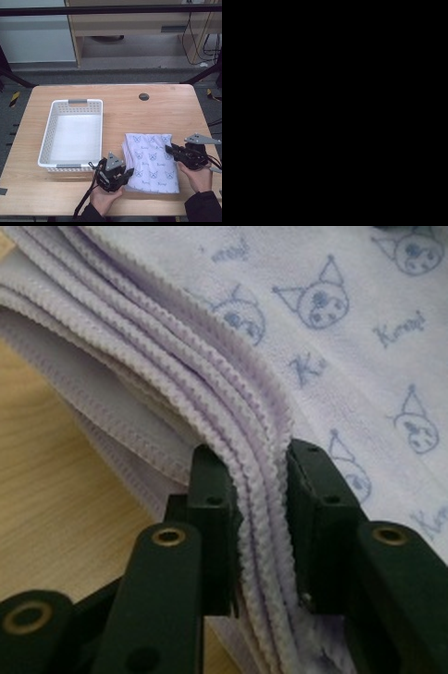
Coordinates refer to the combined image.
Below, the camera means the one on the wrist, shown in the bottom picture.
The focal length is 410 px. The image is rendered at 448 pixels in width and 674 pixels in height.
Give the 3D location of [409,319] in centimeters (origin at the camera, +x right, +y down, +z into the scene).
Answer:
(8.1, -5.7, 17.9)

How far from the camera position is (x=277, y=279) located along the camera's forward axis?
0.158m

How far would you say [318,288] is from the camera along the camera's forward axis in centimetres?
16.5

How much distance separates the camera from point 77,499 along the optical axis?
0.156 meters

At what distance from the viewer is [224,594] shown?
0.262 feet

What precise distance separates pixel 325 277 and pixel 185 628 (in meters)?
0.156

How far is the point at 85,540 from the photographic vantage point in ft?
0.484

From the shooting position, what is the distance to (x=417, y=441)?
0.167 meters

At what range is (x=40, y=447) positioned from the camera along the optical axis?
0.165m

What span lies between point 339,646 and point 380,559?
33 millimetres

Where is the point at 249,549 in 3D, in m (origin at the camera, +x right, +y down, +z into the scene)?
(0.006, 0.022, 0.090)

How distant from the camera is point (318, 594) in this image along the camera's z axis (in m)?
0.082

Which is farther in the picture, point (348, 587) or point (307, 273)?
point (307, 273)

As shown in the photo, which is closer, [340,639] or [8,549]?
[340,639]

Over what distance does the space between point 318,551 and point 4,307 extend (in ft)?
0.342

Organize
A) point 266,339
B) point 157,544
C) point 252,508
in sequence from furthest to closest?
point 266,339 → point 252,508 → point 157,544
